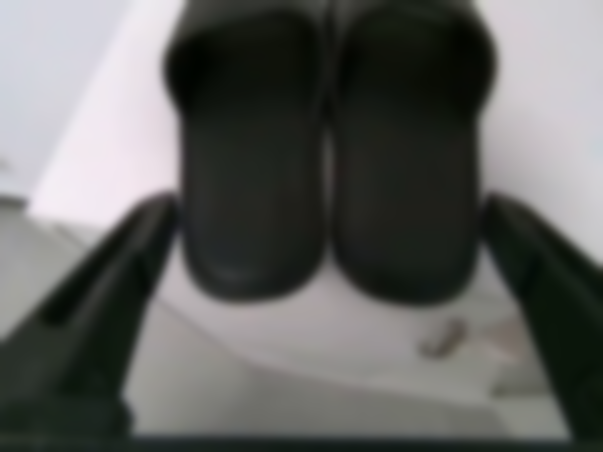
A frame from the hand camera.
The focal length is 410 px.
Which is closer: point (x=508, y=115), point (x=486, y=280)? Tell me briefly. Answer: In the depth comparison of point (x=508, y=115) and point (x=486, y=280), the closer one is point (x=486, y=280).
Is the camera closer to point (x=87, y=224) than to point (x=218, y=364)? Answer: yes
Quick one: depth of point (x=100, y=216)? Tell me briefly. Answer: Point (x=100, y=216) has a depth from the camera of 0.253 meters.
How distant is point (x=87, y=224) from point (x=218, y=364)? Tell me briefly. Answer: A straight line from point (x=218, y=364) to point (x=87, y=224) would be 0.682 meters long.
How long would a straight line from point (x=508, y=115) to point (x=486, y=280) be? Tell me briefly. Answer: From point (x=508, y=115) to point (x=486, y=280) it is 0.118 meters.
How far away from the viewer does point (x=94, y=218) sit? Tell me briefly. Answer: The range from the camera to point (x=94, y=218) is 0.253 meters.
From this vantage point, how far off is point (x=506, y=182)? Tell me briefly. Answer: Relative to the camera, point (x=506, y=182) sits at a depth of 0.246 meters.
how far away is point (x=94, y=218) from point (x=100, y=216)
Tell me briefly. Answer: As the crow flies, point (x=100, y=216) to point (x=94, y=218) is 0.003 meters.
